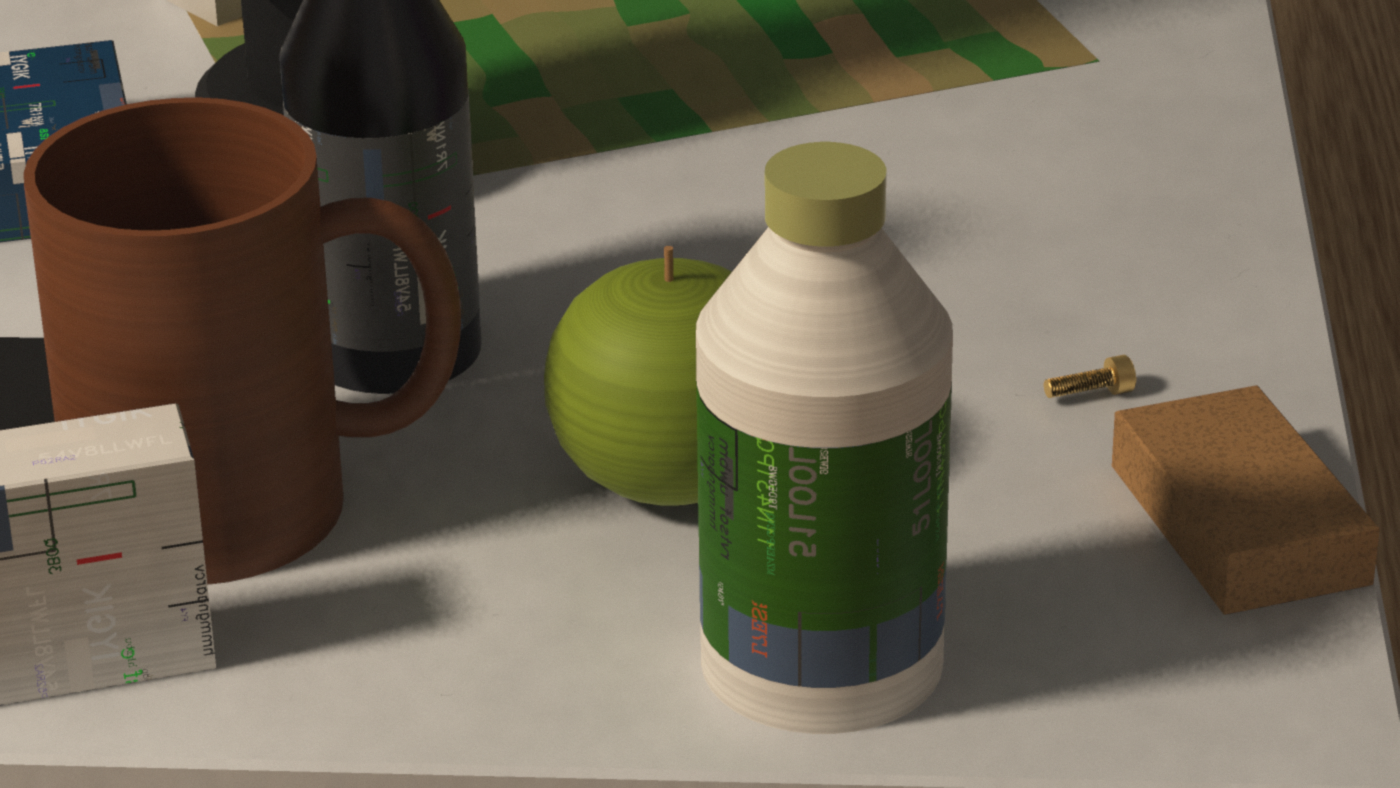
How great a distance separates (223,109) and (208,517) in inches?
4.50

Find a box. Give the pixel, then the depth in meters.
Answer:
[1244, 499], 0.972 meters

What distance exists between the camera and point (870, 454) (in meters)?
0.874

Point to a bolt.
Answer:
(1107, 376)

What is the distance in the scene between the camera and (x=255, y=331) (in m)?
0.944

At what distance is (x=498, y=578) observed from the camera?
0.980 m

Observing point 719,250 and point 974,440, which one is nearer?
point 974,440

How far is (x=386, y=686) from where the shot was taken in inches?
36.94

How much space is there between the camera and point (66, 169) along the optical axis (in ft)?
3.193

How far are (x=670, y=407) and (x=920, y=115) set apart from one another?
0.904ft

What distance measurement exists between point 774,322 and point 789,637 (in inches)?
3.46

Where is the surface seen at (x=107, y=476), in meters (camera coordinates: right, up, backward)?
(-0.152, -0.021, -0.905)

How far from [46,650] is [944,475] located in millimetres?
240

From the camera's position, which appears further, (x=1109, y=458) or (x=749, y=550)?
(x=1109, y=458)

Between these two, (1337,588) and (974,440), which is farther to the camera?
(974,440)

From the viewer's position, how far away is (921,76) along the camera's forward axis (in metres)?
1.235

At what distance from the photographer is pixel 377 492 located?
3.337 ft

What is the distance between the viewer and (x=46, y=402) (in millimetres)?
1045

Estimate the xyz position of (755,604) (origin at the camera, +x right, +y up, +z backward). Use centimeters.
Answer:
(1.4, -5.4, -90.3)
